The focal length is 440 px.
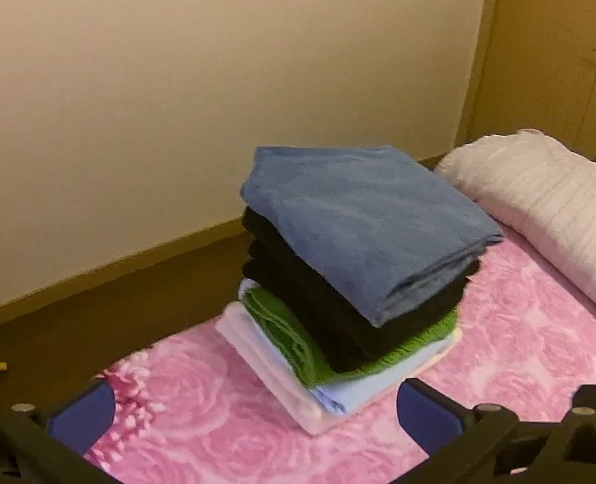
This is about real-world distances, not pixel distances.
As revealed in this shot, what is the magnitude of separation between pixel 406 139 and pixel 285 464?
186.7cm

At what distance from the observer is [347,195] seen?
0.490 metres

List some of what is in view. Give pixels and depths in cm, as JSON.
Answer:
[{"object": "bed", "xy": [526, 371], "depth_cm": 64.3}]

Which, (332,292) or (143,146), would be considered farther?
(143,146)

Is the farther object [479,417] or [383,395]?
[383,395]

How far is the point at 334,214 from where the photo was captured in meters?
0.455

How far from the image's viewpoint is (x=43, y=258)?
118.6 centimetres

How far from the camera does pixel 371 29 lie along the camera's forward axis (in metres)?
1.553

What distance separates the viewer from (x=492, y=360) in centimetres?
65.2

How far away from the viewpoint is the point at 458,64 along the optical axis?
200.9 centimetres

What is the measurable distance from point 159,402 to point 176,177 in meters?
0.999

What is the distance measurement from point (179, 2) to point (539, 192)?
1054 millimetres

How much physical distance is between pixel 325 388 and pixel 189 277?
1.071m

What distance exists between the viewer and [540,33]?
1709 millimetres

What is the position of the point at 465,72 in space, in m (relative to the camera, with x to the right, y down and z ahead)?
(0.906, -0.914, 2.082)

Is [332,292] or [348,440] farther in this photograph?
[348,440]

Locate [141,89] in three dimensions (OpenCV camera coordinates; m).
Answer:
(-0.439, -0.446, 1.140)

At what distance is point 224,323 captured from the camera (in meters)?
0.586
